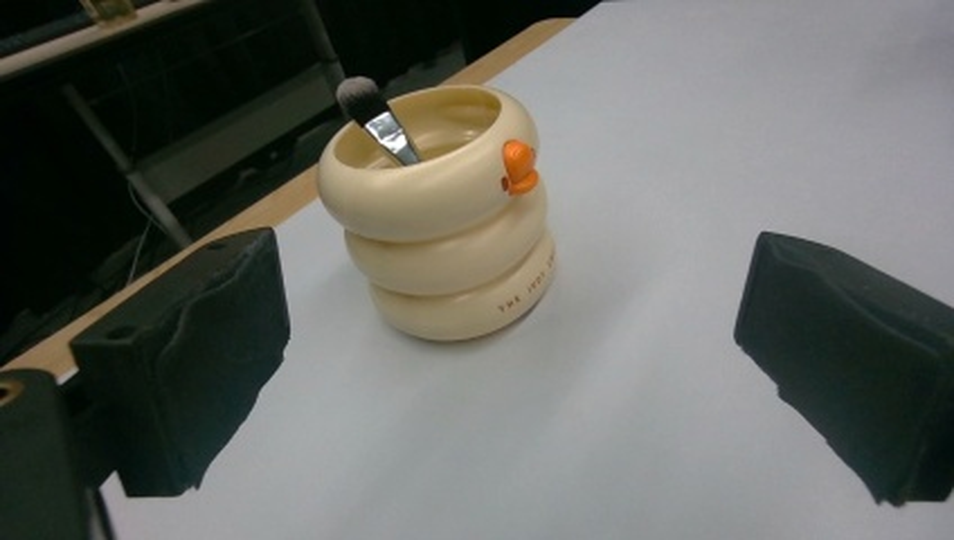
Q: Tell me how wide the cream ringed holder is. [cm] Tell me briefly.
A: 9.0 cm wide.
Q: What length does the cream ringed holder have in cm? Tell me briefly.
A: That's around 12.7 cm.
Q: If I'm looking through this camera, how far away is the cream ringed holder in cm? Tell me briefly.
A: The depth is 19.7 cm.
